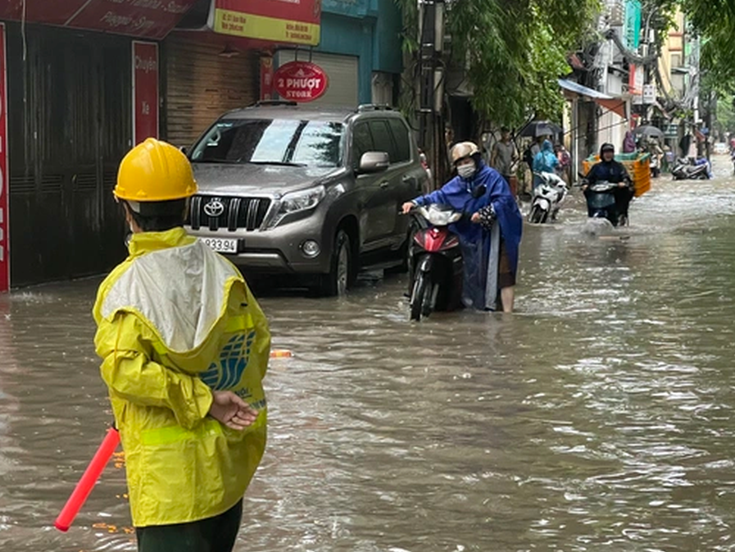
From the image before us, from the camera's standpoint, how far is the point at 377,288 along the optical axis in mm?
17046

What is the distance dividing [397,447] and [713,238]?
17612 millimetres

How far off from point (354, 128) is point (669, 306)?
164 inches

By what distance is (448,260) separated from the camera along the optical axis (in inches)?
551

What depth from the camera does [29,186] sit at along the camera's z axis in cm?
1683

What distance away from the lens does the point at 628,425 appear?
893 centimetres

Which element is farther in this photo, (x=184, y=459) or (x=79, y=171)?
(x=79, y=171)

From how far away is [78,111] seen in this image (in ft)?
58.6

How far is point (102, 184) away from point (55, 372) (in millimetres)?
8187

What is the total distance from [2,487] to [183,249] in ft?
11.1

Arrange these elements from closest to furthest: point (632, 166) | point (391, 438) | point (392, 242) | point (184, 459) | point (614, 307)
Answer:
1. point (184, 459)
2. point (391, 438)
3. point (614, 307)
4. point (392, 242)
5. point (632, 166)

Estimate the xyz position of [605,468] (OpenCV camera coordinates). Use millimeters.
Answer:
(1204, 975, 7781)

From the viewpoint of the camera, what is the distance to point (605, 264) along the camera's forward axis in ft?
65.3

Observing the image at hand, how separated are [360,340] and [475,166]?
2241 mm

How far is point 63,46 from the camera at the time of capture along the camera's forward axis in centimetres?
1749

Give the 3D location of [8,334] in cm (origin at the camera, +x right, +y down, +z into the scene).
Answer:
(-295, 48, 1264)

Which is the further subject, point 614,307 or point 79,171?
point 79,171

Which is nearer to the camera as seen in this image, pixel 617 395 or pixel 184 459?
pixel 184 459

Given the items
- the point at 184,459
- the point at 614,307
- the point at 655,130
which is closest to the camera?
the point at 184,459

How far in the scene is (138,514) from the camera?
4.22 meters

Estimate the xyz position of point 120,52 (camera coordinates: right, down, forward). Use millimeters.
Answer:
(-3038, -2736, 18925)

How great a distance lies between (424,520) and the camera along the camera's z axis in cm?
672

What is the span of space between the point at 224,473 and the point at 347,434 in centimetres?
438
